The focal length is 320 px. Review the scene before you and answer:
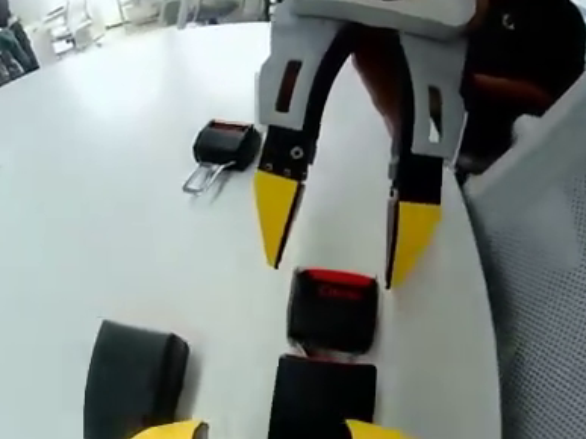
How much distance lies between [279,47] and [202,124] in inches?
7.83

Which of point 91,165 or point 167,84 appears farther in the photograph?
point 167,84

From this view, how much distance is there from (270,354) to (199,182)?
0.15 m

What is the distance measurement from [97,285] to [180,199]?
3.74 inches

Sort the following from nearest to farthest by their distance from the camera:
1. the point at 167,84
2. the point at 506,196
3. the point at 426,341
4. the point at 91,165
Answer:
the point at 426,341
the point at 506,196
the point at 91,165
the point at 167,84

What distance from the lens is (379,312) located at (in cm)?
18.9

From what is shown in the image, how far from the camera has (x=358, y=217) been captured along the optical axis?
237mm

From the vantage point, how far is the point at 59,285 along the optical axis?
0.641 feet

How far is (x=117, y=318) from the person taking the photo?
182 mm

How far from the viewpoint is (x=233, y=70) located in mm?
409

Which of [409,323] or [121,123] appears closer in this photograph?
[409,323]

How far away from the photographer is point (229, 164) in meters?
0.26

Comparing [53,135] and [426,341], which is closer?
[426,341]

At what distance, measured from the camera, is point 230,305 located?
0.626ft

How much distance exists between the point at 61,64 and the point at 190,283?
771 mm

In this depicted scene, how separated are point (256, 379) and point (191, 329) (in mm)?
51

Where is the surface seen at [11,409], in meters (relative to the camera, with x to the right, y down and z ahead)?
(-0.200, 0.125, 0.129)

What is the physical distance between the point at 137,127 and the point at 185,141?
7.8cm

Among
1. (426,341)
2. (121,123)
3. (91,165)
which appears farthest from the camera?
(121,123)

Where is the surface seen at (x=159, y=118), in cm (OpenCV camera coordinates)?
(-14.8, -11.9, 33.1)

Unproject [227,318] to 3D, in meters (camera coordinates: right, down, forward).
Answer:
(-0.039, 0.060, 0.185)

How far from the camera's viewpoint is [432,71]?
0.425 ft

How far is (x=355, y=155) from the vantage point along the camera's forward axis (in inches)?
11.20
